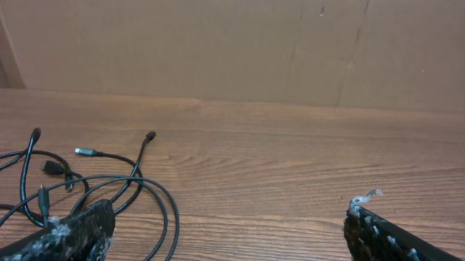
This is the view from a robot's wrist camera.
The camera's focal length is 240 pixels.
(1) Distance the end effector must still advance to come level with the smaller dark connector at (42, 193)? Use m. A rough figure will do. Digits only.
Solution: 0.13
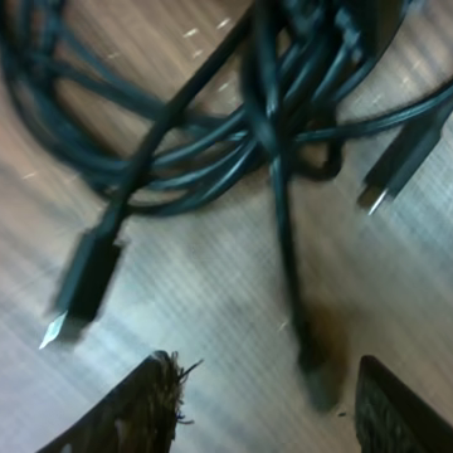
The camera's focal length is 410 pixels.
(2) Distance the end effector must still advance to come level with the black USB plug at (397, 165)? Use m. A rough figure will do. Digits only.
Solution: 0.05
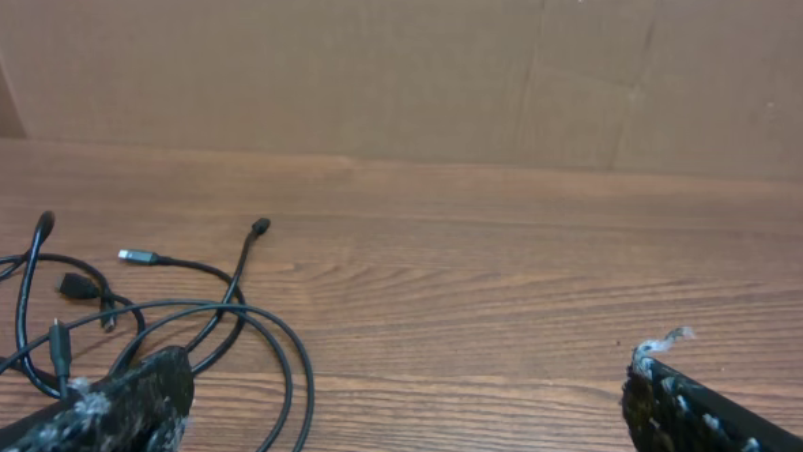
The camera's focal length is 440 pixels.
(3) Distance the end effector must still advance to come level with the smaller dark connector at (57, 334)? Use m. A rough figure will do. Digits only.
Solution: 0.13
